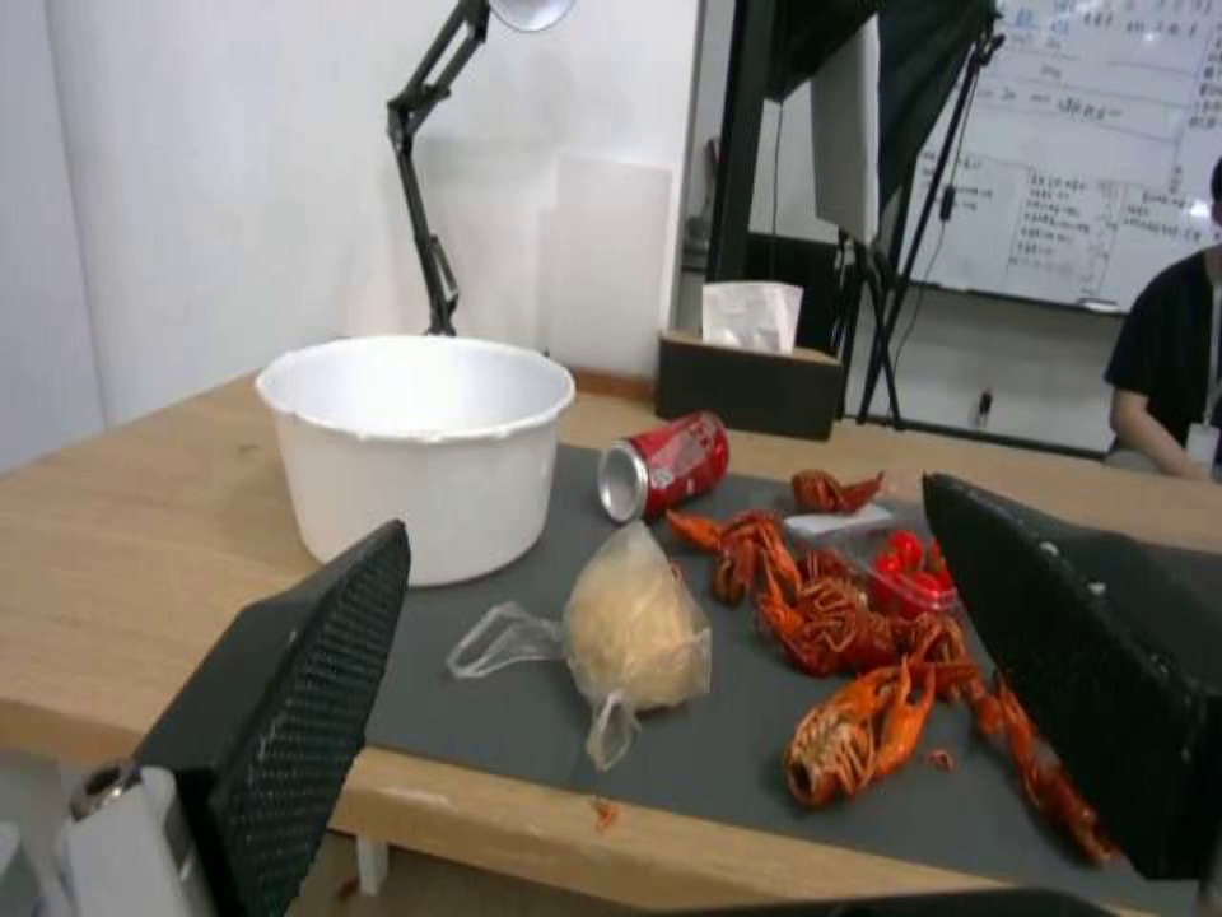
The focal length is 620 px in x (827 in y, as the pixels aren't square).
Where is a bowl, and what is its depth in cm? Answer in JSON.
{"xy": [469, 399], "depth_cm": 58.7}
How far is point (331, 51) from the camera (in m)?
0.858
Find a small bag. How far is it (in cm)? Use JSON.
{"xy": [634, 638], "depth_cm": 32.5}
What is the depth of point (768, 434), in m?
0.796
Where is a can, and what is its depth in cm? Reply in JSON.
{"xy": [656, 469], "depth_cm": 54.1}
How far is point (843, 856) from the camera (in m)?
0.284
